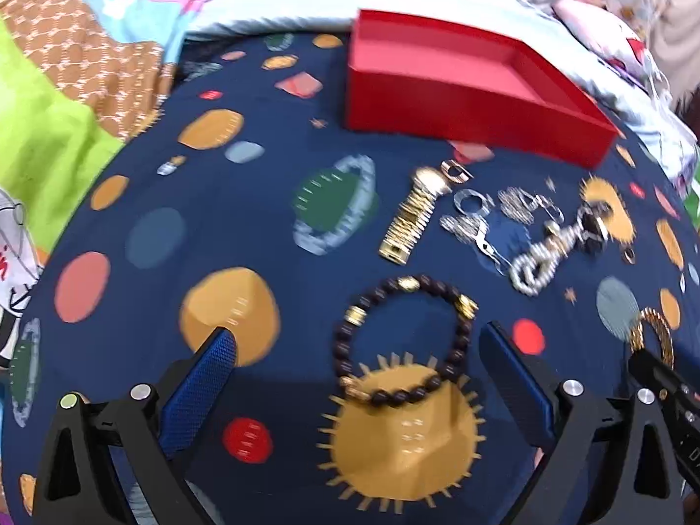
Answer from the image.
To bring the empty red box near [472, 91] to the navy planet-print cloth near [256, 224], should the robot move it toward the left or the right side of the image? Left
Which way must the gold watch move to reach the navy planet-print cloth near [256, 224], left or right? Left
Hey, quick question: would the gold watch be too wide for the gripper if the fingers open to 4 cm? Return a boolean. False
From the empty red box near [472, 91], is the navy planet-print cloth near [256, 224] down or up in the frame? Down
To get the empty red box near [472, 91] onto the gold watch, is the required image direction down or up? Down
